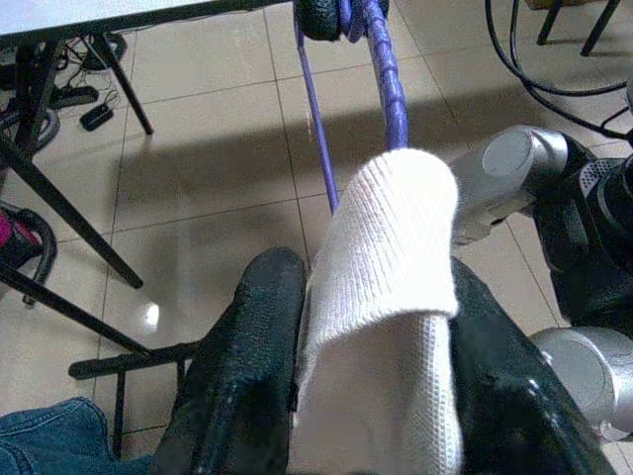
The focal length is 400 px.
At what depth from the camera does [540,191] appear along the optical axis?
40.1 centimetres

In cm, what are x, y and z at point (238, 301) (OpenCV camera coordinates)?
(-1.4, 1.0, 6.9)

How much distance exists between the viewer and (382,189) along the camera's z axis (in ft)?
0.202

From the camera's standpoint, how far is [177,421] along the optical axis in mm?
58

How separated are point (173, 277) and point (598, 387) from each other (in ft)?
3.122

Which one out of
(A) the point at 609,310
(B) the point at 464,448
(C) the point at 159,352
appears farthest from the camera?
(C) the point at 159,352

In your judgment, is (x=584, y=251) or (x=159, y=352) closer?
(x=584, y=251)

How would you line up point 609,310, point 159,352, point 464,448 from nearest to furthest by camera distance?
point 464,448
point 609,310
point 159,352

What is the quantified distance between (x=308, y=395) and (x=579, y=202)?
1.217 ft

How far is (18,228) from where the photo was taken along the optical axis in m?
1.047

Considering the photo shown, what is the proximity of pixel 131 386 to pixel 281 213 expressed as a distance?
0.557m

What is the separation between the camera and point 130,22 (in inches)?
17.70

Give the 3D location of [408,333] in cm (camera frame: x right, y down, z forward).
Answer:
(1.4, 1.4, 6.1)

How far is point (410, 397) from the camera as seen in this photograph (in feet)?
0.204

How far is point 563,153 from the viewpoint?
389mm

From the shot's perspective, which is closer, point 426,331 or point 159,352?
point 426,331

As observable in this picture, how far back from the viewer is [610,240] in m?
0.327

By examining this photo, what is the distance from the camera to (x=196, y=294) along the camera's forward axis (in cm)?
101.1

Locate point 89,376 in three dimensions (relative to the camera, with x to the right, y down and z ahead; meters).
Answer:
(-0.539, 0.310, 0.938)

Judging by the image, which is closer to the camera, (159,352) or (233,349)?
(233,349)

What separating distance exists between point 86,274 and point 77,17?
0.798 meters

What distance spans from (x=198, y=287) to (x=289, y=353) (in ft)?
3.309

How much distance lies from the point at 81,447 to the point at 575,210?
1.753 feet
